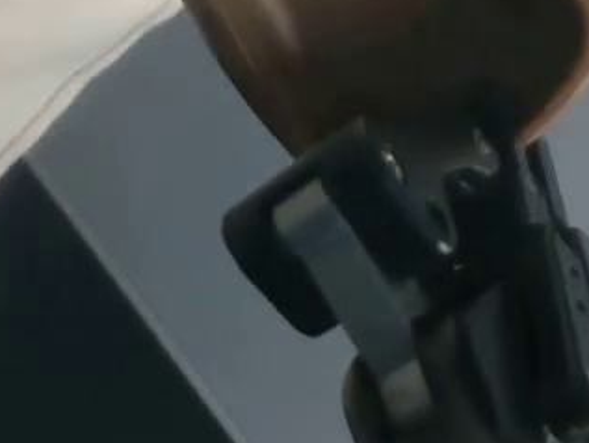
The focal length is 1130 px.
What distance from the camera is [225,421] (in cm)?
146.5

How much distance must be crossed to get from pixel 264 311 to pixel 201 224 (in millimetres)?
132

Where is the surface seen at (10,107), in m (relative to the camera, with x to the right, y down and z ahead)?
(-0.135, -0.054, 0.550)

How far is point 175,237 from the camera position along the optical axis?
1417mm

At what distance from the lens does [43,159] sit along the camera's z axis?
1496 millimetres

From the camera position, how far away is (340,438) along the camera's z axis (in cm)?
138.5

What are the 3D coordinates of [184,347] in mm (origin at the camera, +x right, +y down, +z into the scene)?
(-142, 163, 1461)

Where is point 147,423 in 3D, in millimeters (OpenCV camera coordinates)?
(-186, 255, 1425)

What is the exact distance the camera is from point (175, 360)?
4.824 feet

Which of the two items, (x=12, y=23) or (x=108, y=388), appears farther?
(x=108, y=388)

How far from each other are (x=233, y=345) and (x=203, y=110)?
0.979 ft

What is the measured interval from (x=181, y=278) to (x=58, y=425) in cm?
23.4

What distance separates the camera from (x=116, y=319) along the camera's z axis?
146.5 centimetres

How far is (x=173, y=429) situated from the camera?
143.6 centimetres

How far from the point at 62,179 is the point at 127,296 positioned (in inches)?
6.71

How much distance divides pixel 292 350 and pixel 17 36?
0.938m

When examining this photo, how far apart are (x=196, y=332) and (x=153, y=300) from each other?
0.070 metres

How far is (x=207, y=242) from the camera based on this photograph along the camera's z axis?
1.399 metres

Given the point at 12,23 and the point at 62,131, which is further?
the point at 62,131

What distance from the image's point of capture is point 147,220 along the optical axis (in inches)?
56.23
